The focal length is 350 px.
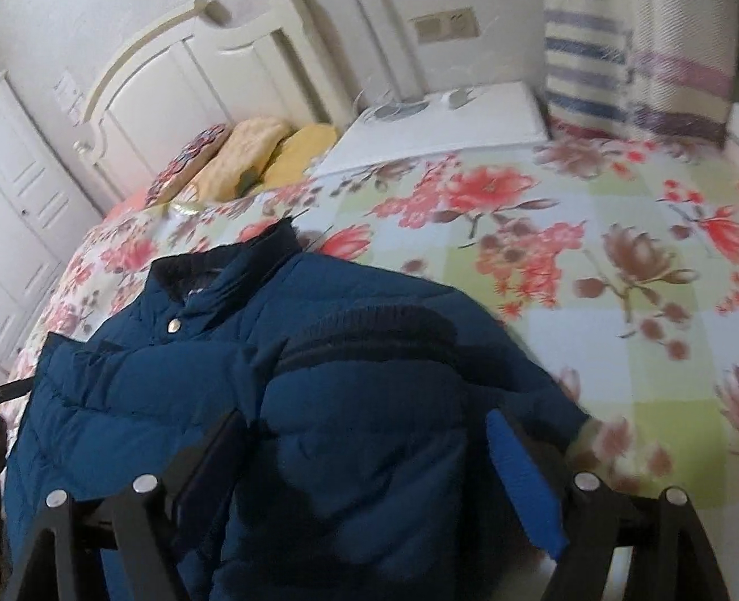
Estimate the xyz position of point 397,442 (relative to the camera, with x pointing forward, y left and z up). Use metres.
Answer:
(0.103, -0.009, -0.044)

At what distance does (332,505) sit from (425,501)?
2.8 cm

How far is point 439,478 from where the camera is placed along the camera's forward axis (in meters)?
0.095

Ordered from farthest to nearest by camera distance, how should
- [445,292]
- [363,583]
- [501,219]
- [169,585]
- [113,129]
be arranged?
[113,129] > [501,219] > [445,292] > [363,583] > [169,585]

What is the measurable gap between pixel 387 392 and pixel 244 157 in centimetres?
100.8

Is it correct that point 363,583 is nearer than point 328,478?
Yes

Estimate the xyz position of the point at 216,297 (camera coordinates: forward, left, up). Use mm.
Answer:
(255, 119, 3)

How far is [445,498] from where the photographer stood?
9.2 cm

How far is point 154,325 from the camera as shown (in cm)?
30.7

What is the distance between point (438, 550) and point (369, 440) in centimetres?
4.2

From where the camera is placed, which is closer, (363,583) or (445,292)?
(363,583)

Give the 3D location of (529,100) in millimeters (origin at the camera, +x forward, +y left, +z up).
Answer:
(693, -389, 494)

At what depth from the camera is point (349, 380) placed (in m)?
0.115

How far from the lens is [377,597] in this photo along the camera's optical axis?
74mm

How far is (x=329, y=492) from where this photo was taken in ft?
0.313

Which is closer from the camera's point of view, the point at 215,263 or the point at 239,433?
the point at 239,433

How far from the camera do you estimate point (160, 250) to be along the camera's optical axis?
0.490 metres

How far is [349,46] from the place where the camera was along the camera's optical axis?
0.850m

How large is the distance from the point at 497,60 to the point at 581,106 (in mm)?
387

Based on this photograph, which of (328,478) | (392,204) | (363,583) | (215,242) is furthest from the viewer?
(215,242)

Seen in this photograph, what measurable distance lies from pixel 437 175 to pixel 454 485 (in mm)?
287

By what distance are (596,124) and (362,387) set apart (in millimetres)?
717

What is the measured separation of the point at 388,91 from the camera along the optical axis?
947 mm
